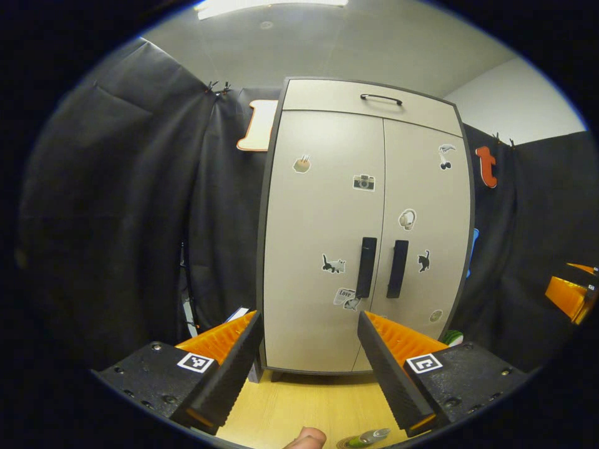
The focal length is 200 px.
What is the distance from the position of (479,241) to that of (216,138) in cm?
135.7

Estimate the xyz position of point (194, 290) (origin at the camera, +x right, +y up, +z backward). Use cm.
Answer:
(-46.7, -32.5, -75.2)

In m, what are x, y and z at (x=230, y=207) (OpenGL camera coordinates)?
(-0.282, 0.080, -0.779)

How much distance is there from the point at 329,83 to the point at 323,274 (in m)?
0.55

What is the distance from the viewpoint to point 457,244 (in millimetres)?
362

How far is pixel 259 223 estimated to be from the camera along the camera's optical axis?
416 mm

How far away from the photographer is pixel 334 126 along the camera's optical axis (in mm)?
398

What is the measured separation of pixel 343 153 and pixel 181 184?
611 millimetres

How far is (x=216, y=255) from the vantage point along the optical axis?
0.79 meters

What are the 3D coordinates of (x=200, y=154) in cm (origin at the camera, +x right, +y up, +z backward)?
(-42.6, 33.6, -73.2)

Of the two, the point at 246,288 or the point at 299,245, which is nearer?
the point at 299,245

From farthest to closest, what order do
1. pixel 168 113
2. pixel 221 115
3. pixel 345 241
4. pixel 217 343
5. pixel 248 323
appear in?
pixel 221 115 > pixel 168 113 > pixel 345 241 > pixel 248 323 > pixel 217 343

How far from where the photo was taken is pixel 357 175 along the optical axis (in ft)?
1.29

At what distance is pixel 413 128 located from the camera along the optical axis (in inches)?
14.70

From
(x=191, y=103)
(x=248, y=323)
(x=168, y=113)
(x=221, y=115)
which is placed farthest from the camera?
(x=221, y=115)

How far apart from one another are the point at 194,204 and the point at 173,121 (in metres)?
0.40

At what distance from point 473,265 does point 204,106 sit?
60.81 inches

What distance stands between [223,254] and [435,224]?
762 millimetres

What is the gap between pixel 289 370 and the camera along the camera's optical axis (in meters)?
0.42

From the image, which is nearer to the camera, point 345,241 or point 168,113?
point 345,241

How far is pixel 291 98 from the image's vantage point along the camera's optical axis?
41.1 centimetres

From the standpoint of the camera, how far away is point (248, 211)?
0.78m
